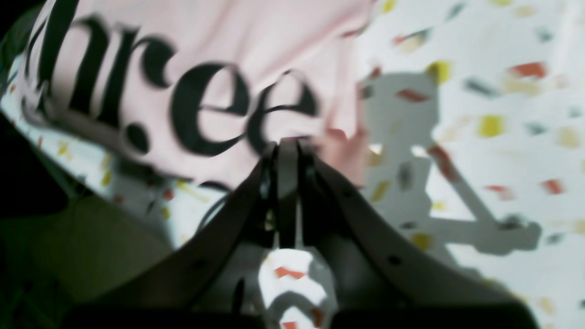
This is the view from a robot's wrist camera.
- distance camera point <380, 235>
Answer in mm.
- 65 millimeters
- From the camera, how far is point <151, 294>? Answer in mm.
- 49 millimeters
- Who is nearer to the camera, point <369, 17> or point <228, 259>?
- Point <228, 259>
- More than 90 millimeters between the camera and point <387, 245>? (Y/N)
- N
